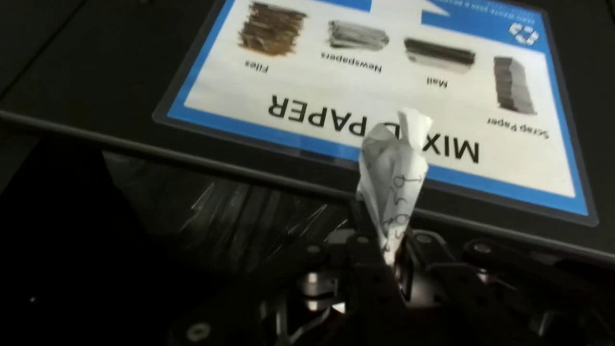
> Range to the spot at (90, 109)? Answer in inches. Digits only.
8.7
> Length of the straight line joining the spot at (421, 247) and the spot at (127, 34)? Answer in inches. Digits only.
9.8
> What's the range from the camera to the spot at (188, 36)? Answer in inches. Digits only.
10.3
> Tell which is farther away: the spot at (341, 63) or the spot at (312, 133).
spot at (341, 63)
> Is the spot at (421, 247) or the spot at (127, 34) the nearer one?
spot at (421, 247)
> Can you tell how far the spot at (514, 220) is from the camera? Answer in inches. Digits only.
8.7
